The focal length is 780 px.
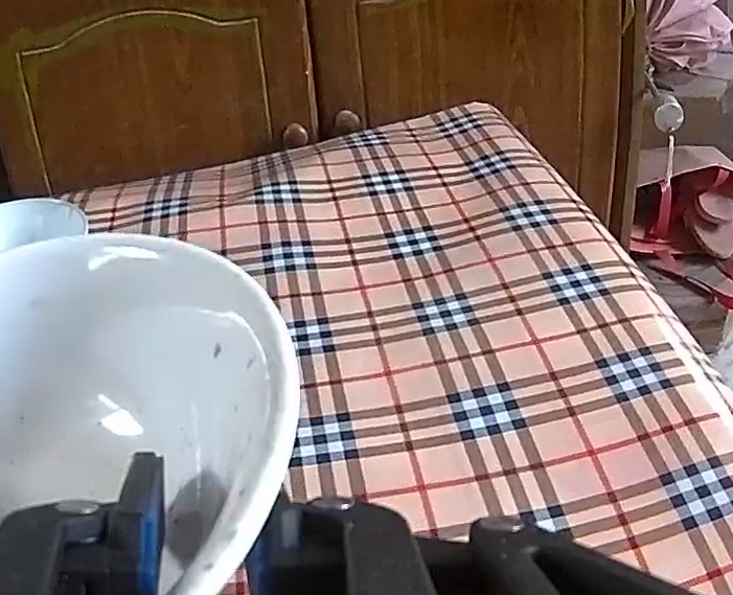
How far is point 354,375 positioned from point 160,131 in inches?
18.40

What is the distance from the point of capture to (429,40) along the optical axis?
82.5 centimetres

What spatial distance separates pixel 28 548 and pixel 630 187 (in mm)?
1003

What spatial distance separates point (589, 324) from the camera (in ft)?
1.706

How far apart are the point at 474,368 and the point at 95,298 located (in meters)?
0.351

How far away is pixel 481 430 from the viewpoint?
1.486ft

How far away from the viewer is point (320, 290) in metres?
0.578

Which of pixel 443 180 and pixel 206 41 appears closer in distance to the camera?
pixel 443 180

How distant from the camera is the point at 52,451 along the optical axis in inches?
6.80

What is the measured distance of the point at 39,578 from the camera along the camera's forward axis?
71mm

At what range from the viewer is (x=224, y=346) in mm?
153

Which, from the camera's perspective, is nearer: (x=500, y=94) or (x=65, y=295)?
(x=65, y=295)

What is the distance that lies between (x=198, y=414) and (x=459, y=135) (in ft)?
2.167

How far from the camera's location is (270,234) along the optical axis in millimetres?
639

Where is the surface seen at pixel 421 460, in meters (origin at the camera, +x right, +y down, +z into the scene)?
(0.033, 0.091, 0.436)

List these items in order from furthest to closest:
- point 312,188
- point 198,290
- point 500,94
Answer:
point 500,94 > point 312,188 > point 198,290

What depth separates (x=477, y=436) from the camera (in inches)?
17.67

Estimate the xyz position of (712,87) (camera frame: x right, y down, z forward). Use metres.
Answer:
(0.524, -0.297, 1.046)

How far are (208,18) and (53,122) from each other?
21.4cm

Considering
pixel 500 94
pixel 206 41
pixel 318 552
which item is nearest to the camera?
pixel 318 552

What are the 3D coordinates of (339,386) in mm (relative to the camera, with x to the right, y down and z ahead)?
(-16, 56, 491)

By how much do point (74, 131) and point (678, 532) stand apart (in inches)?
28.82

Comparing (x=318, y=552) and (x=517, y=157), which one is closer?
(x=318, y=552)
